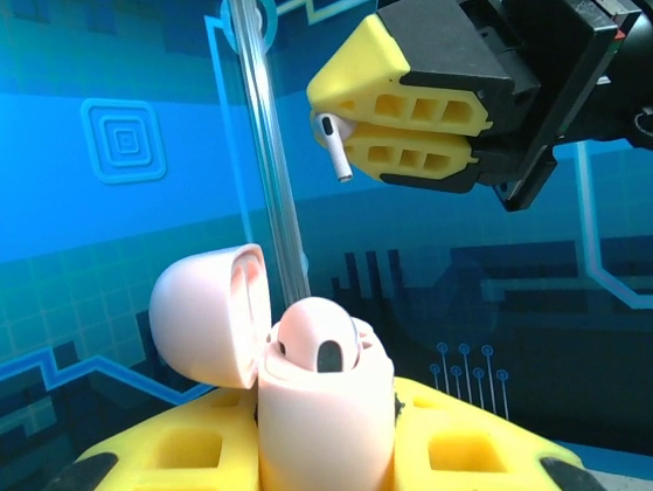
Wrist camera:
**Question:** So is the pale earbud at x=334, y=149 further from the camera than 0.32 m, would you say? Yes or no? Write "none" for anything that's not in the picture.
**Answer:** No.

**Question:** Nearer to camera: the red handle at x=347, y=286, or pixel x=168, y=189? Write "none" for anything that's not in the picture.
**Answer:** none

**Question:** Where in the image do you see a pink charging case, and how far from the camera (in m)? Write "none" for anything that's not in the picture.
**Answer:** x=320, y=429, 0.059 m

